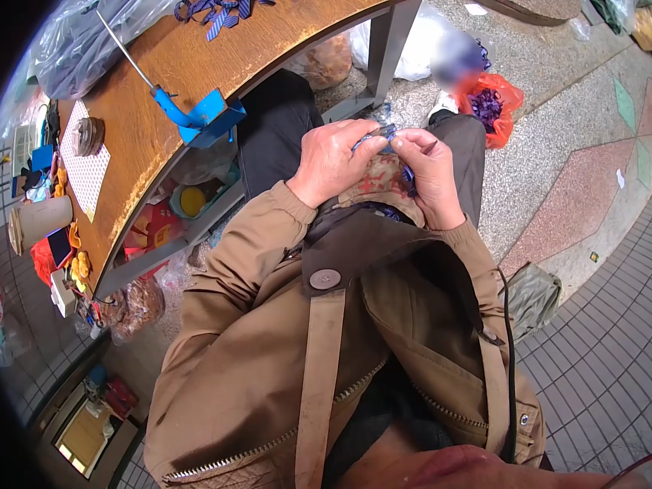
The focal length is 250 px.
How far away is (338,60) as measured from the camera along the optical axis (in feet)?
2.38

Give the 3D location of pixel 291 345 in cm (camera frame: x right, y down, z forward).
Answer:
(-2.6, 7.2, 16.9)

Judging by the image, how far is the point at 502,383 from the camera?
13.7 cm

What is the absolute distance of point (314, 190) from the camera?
292mm

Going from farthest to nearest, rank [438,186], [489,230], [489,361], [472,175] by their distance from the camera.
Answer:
[489,230] → [472,175] → [438,186] → [489,361]

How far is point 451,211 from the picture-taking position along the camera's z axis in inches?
11.16

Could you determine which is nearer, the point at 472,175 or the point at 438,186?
the point at 438,186

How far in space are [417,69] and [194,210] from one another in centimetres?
93.4

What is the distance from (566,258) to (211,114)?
149.2cm

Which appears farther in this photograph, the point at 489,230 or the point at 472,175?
the point at 489,230

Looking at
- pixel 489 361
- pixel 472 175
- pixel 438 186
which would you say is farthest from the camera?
pixel 472 175

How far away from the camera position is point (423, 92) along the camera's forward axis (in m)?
0.77

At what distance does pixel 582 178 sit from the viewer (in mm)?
693

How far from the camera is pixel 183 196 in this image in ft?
2.69

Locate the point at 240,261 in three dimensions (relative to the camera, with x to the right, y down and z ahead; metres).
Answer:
(-0.107, 0.022, 0.300)

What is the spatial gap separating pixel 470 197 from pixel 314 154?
311mm

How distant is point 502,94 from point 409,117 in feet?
1.35

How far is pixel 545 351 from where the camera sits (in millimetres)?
815

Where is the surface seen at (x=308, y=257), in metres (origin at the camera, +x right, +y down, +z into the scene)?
(-0.017, 0.012, 0.235)

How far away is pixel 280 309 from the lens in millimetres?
190

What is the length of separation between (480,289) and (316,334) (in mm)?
264

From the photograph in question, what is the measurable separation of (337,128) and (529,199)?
1.02 metres
